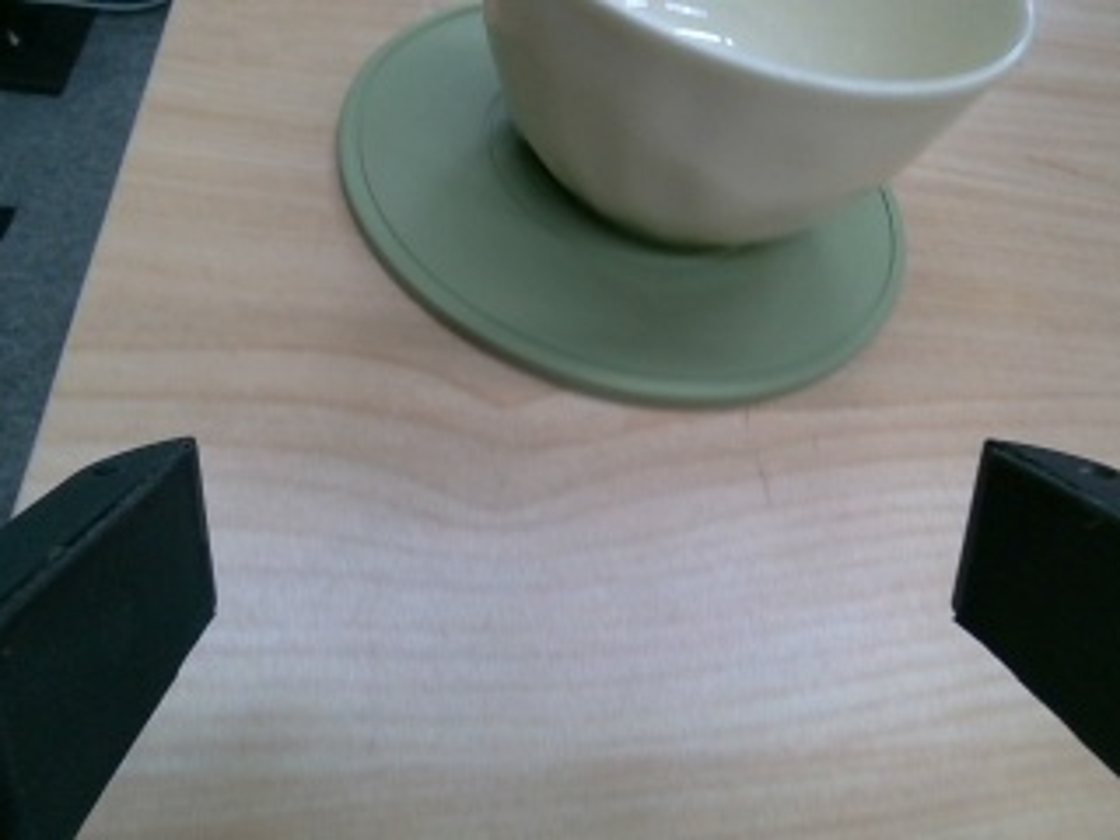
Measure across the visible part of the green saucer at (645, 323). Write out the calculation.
True size ≈ 14.5 cm
Edges: (345, 118), (863, 349)
Apparent size = √((863 − 345)² + (349 − 118)²) = 567 px
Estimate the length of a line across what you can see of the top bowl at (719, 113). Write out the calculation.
True size ≈ 9.0 cm
Edges: (516, 122), (950, 122)
Apparent size = 950 − 516 = 434 px
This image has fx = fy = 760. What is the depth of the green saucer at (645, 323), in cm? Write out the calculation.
Distance from the camera = focal length × true size ÷ apparent size = 760 × 14.5 ÷ 567 = 19.4 cm
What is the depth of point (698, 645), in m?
0.145
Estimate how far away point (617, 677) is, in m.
0.139
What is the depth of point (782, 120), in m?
0.135
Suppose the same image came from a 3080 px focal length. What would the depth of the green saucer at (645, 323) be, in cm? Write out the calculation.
Distance from the camera = focal length × true size ÷ apparent size = 3080 × 14.5 ÷ 567 = 78.8 cm
